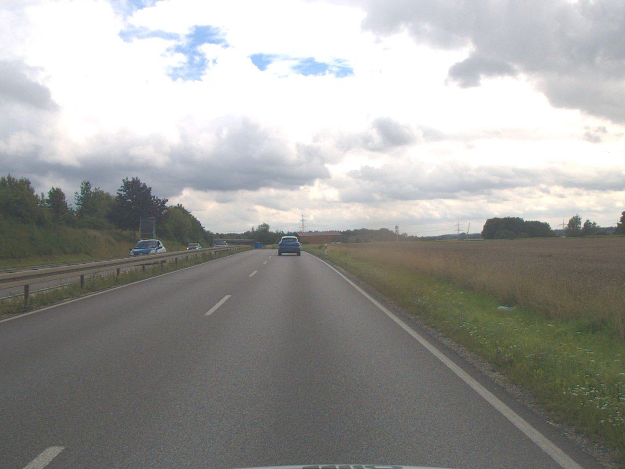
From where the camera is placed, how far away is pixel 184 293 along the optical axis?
668 inches

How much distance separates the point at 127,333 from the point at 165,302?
4938 millimetres

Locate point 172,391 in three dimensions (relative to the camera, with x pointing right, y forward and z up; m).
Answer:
(-1.40, 6.34, -1.49)

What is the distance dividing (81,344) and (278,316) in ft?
13.2

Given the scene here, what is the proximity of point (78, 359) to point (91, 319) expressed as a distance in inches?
165

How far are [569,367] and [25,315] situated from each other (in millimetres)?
10367

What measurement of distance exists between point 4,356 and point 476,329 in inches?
264

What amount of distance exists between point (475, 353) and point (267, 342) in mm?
2910

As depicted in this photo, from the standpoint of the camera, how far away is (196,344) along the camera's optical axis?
8924 millimetres

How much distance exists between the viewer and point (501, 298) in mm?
16607

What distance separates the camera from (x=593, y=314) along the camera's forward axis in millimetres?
11868

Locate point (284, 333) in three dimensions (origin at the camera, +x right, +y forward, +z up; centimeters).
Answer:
(-44, 977, -147)

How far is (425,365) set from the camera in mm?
7545

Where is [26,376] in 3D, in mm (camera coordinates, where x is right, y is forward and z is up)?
(-3178, 7063, -1503)

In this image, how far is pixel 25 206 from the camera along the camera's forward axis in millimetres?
68381

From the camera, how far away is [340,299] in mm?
15257

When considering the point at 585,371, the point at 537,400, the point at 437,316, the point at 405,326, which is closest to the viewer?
the point at 537,400

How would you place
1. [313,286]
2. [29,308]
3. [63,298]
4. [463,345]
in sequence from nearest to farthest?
[463,345] < [29,308] < [63,298] < [313,286]

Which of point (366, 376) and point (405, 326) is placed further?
point (405, 326)

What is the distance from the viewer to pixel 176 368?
7297 millimetres

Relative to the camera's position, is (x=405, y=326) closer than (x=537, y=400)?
No

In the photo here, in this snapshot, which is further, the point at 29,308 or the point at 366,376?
the point at 29,308

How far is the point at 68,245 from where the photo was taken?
2757 inches
